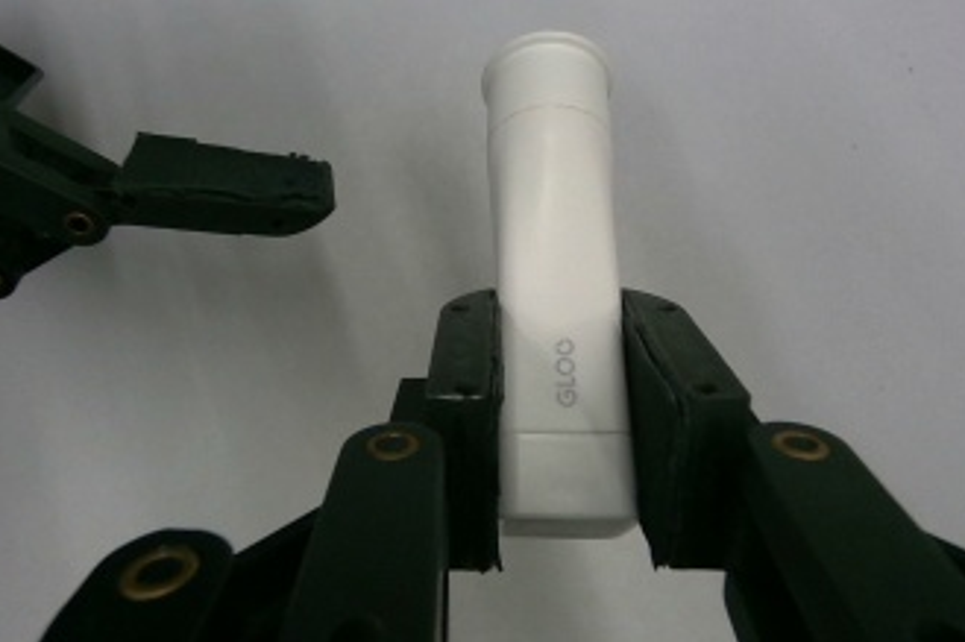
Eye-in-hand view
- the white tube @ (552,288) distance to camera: 0.08 m
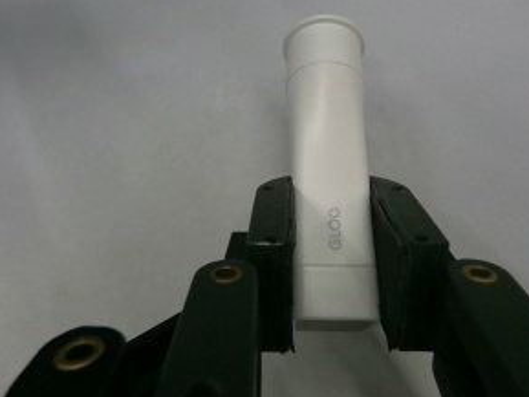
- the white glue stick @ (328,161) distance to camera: 0.08 m
